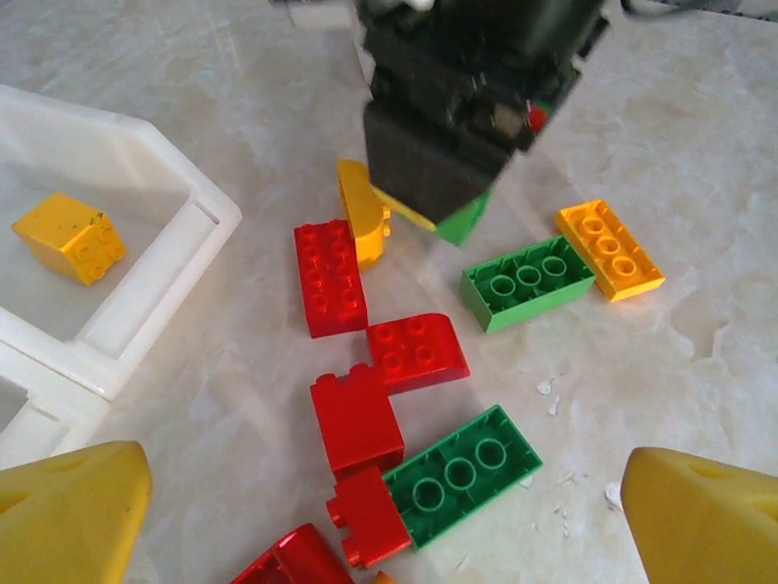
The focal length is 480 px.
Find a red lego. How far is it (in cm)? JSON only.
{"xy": [354, 421], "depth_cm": 20.3}
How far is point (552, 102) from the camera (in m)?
0.16
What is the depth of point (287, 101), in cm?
37.1
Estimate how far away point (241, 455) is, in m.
0.23
